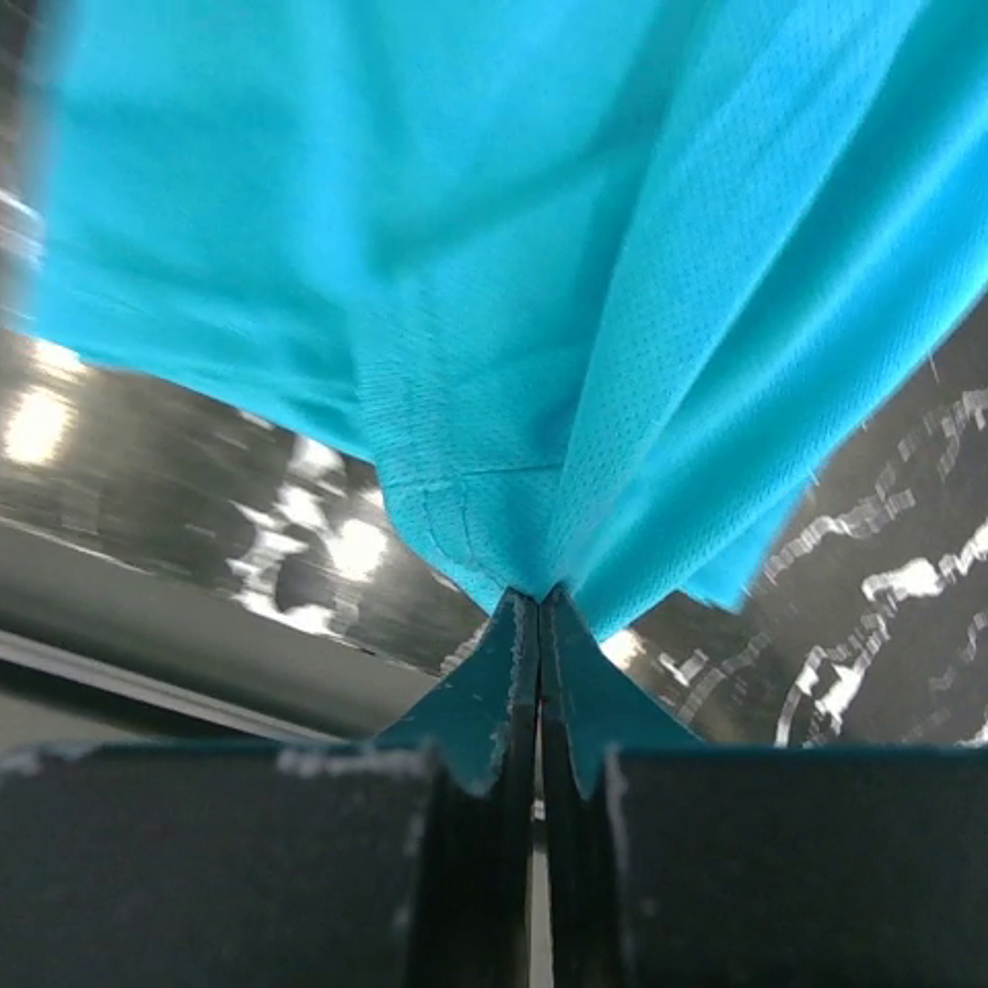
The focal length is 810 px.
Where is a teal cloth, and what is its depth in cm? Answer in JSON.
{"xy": [583, 262], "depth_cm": 16.7}
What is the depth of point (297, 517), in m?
0.188
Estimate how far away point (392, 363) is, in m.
0.168
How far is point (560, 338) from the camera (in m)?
0.169
